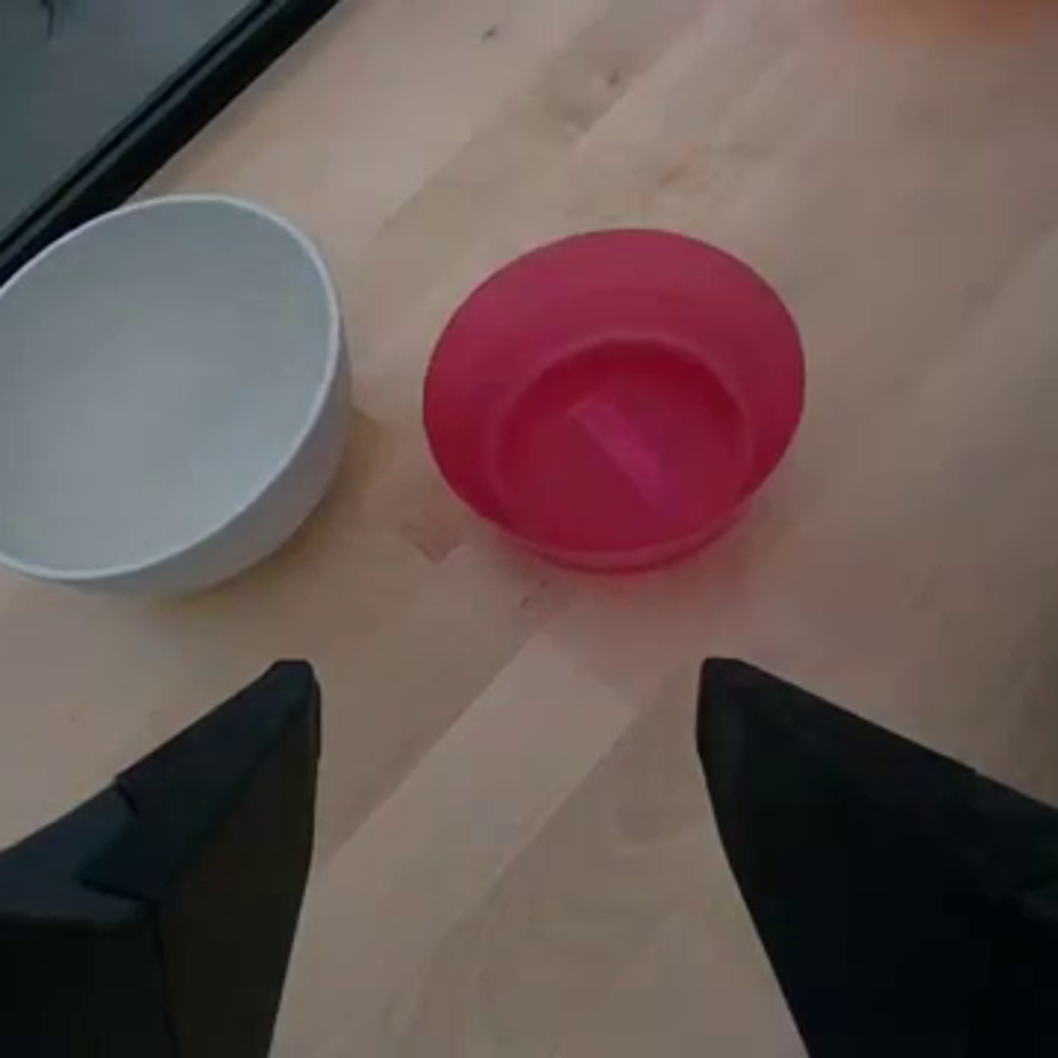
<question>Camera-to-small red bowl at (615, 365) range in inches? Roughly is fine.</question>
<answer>14</answer>
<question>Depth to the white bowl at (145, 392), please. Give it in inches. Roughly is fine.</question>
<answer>15</answer>
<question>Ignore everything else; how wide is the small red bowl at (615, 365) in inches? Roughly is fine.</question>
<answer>4</answer>
